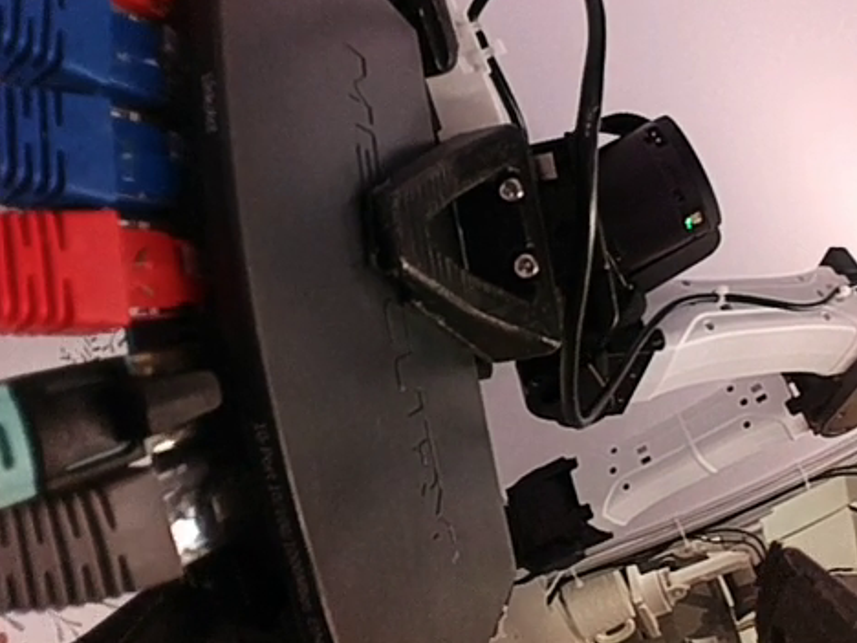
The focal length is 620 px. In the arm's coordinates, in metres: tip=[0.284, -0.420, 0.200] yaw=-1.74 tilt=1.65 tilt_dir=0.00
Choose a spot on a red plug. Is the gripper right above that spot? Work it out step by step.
Red plug: at (48, 273)
Where the gripper would land: (429, 612)
Gap right in the picture ≈ -0.074 m
Gap up in the picture ≈ -0.029 m, after correcting for the viewing angle (in raw pixels, the point is above the landing spot)
Picture right, in the arm's axes = (cos(yaw), sin(yaw)) = (cos(-1.74), sin(-1.74)) = (-0.168, -0.986)
Picture up, in the arm's axes = (-sin(yaw), cos(yaw)) = (0.986, -0.168)
Move = gap right · picture right + gap up · picture up = -0.074 · (-0.168, -0.986) + (-0.029) · (0.986, -0.168) = (-0.016, 0.078) m
New position = tip + move = (0.284, -0.420) + (-0.016, 0.078) = (0.268, -0.342) m
Length of the move = √((-0.016)² + 0.078²) = 0.080 m
Lined up (within 0.02 m)? 0.080 ≥ 0.02, so no
